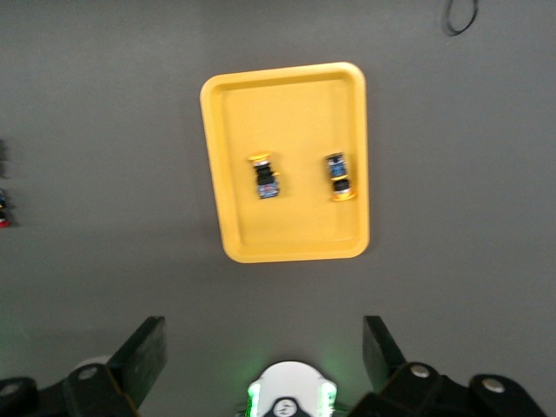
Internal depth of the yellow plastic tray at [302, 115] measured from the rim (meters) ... 0.03
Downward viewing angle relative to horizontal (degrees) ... 72
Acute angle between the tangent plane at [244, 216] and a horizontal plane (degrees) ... 1
